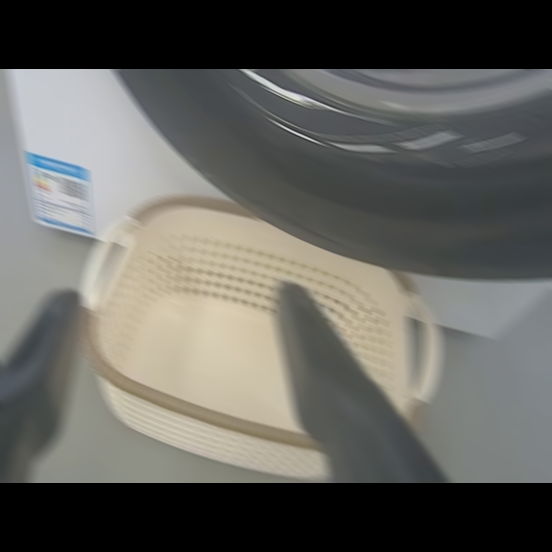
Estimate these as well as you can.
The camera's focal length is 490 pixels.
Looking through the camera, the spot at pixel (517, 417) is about five hundred seventy millimetres away.
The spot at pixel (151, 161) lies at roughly four hundred forty-five millimetres from the camera.
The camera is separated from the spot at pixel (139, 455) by four hundred forty-one millimetres.
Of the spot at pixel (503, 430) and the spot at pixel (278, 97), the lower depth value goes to the spot at pixel (278, 97).
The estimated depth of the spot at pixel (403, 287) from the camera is four hundred seventy-five millimetres.
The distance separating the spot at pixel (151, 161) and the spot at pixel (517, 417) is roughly four hundred sixty-six millimetres.
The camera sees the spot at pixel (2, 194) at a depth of five hundred seventy-six millimetres.
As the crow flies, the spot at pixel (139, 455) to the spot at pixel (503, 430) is three hundred seventy-one millimetres.
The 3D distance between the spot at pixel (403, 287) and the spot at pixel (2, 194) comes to four hundred ninety-seven millimetres.
